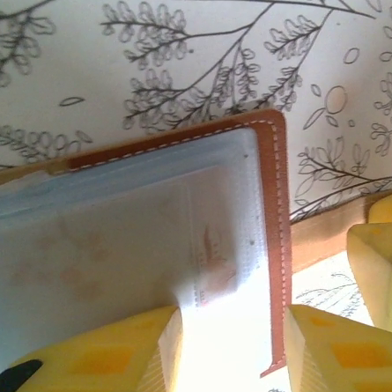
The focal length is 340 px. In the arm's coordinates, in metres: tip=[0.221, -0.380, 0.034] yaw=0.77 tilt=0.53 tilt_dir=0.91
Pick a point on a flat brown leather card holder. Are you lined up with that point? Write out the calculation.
Flat brown leather card holder: pixel (273, 203)
Where the gripper would land: (213, 298)
Gap right in the image ≈ 0.024 m
Gap up in the image ≈ 0.024 m
Image right, in the arm's axes = (cos(yaw), sin(yaw)) = (cos(0.77), sin(0.77)) = (0.718, 0.696)
Image up, in the arm's axes = (-sin(yaw), cos(yaw)) = (-0.696, 0.718)
Move = gap right · image right + gap up · image up = 0.024 · (0.718, 0.696) + 0.024 · (-0.696, 0.718) = (0.001, 0.034) m
New position = tip + move = (0.221, -0.380) + (0.001, 0.034) = (0.222, -0.346) m
Distance to move = √(0.001² + 0.034²) = 0.034 m
Lined up (within 0.02 m)? 0.034 ≥ 0.02, so no
